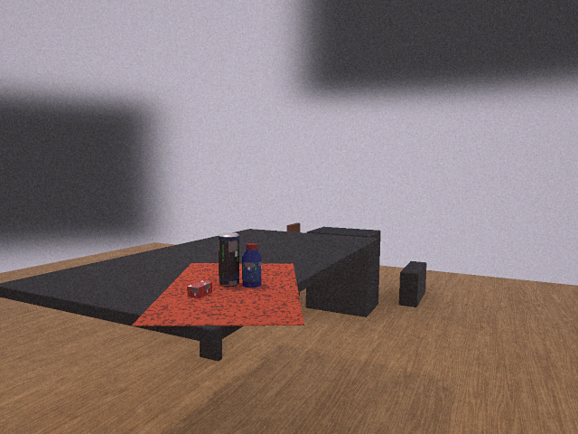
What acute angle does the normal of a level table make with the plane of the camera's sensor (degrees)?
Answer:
6
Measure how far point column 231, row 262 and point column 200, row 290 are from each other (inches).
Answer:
4.7
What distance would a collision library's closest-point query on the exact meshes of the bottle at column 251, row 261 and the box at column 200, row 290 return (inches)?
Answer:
3.5
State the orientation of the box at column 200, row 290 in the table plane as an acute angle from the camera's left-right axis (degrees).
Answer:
66
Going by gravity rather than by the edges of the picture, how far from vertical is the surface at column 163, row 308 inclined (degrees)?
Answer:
90
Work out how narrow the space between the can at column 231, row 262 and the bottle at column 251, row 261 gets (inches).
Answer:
0.3
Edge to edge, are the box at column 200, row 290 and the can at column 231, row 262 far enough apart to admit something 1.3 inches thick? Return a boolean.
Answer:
true
